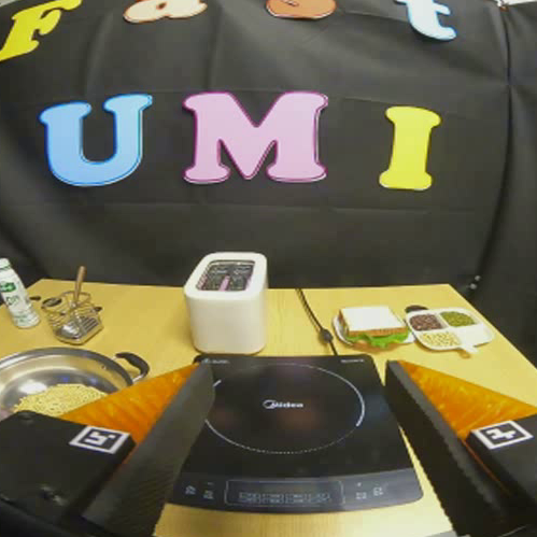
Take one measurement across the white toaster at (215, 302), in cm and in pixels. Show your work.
True size ≈ 12.0 cm
Endpoints: (186, 302), (265, 302)
Apparent size = 265 - 186 = 79 px
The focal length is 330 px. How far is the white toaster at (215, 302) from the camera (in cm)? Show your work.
Distance = focal length * true size / apparent size = 330 * 12.0 / 79 = 50.1 cm
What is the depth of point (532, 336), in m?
0.76
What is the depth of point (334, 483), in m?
0.24
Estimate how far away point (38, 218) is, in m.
0.71
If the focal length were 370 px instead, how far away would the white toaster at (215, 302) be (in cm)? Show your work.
Distance = focal length * true size / apparent size = 370 * 12.0 / 79 = 56.2 cm
